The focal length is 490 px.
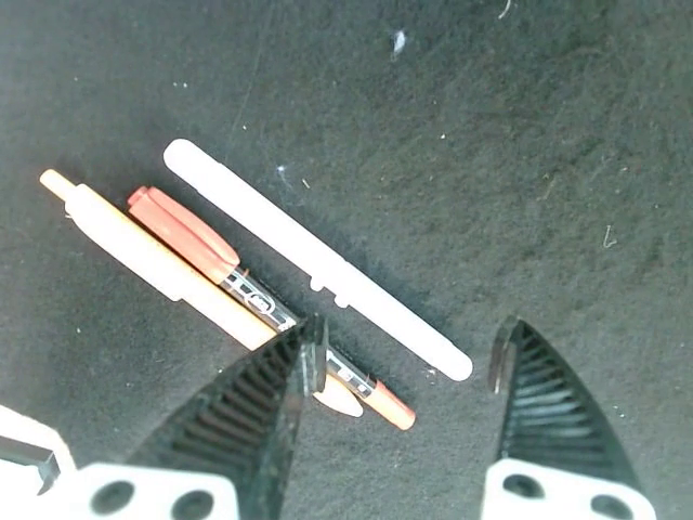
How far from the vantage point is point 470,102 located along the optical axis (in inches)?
7.06

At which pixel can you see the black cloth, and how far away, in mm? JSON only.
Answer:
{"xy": [541, 130], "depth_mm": 187}

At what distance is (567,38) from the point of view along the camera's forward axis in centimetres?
17.8

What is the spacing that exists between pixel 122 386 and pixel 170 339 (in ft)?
0.091

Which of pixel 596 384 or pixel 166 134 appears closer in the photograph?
pixel 166 134

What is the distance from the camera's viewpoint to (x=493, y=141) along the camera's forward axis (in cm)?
18.5

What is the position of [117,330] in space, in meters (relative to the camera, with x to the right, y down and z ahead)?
(-0.092, 0.027, 0.187)

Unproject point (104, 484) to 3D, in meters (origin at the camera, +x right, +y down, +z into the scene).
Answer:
(-0.039, 0.034, 0.075)

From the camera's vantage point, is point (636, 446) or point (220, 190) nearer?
point (220, 190)

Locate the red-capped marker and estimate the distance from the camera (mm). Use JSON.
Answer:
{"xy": [190, 228], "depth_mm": 170}

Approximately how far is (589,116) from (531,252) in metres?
0.057

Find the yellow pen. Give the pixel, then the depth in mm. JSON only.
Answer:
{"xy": [142, 244], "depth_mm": 168}

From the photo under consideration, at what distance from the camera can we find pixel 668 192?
0.667ft

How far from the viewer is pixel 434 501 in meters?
0.235

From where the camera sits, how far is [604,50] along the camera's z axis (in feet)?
0.596

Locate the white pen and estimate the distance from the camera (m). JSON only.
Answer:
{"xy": [315, 261], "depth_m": 0.188}

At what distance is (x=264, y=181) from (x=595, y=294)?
14.8cm

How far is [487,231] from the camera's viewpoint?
196 millimetres

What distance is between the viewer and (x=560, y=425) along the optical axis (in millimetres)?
90

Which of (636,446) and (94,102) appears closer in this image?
(94,102)
